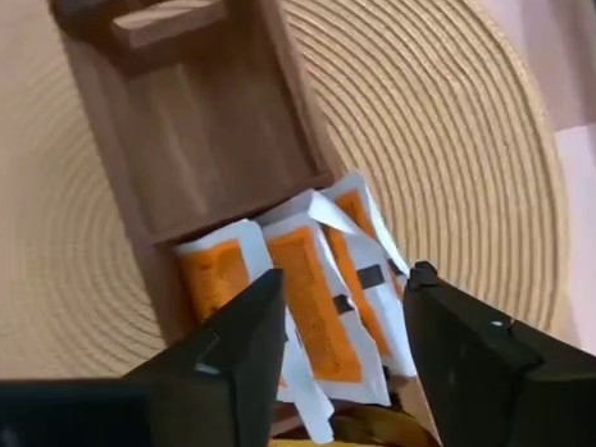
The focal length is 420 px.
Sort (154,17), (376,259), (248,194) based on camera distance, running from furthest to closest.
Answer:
(248,194), (154,17), (376,259)

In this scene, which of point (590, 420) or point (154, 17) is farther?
point (154, 17)

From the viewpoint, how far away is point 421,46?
19.7 centimetres

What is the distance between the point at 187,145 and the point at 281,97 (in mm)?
47

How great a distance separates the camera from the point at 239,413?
0.065 meters

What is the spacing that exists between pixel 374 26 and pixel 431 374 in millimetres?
168

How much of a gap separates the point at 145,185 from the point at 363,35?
0.123m

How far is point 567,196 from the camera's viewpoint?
19.5 centimetres

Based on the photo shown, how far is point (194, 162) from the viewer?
189mm

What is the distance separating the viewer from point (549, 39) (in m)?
0.198

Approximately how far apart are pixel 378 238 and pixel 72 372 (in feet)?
0.513

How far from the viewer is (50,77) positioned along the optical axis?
0.196 meters

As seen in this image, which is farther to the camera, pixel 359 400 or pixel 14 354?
pixel 14 354

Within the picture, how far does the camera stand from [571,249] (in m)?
0.195

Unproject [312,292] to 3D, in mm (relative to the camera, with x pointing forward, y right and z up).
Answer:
(135, 5, -22)

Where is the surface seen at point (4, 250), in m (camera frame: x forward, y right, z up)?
(0.194, -0.134, -0.012)

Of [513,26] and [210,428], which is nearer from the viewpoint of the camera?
[210,428]

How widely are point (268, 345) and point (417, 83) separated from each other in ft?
0.521

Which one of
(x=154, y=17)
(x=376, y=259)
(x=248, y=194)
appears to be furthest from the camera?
(x=248, y=194)

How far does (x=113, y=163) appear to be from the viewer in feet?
0.477

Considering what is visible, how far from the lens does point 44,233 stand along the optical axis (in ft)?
0.637

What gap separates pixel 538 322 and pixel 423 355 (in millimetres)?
136

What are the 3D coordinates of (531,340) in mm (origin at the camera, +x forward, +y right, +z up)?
(66, 38, -19)
